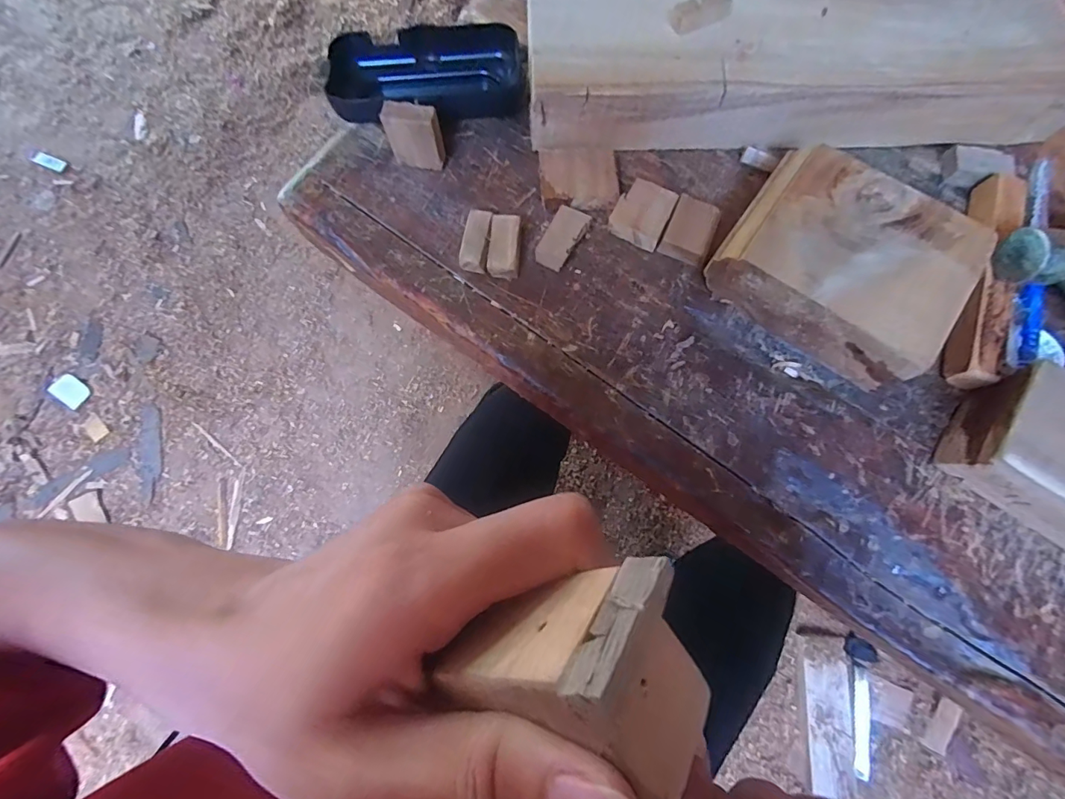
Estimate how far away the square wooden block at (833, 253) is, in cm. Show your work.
Edges: (743, 212), (953, 328)
True size ≈ 12.1 cm
Apparent size = √((953 − 743)² + (328 − 212)²) = 240 px
Focal length ≈ 460 px
Depth = focal length × true size ÷ apparent size = 460 × 12.1 ÷ 240 = 23.2 cm
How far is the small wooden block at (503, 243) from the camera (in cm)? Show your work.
Edges: (505, 214), (501, 278)
True size ≈ 3.5 cm
Apparent size = √((505 − 501)² + (278 − 214)²) = 64 px
Depth = focal length × true size ÷ apparent size = 460 × 3.5 ÷ 64 = 25.2 cm
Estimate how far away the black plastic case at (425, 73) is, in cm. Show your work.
Edges: (327, 75), (524, 69)
True size ≈ 11.9 cm
Apparent size = √((524 − 327)² + (75 − 69)²) = 197 px
Depth = focal length × true size ÷ apparent size = 460 × 11.9 ÷ 197 = 27.8 cm
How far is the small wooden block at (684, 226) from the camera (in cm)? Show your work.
Edges: (703, 201), (679, 261)
True size ≈ 3.5 cm
Apparent size = √((703 − 679)² + (261 − 201)²) = 65 px
Depth = focal length × true size ÷ apparent size = 460 × 3.5 ÷ 65 = 24.8 cm
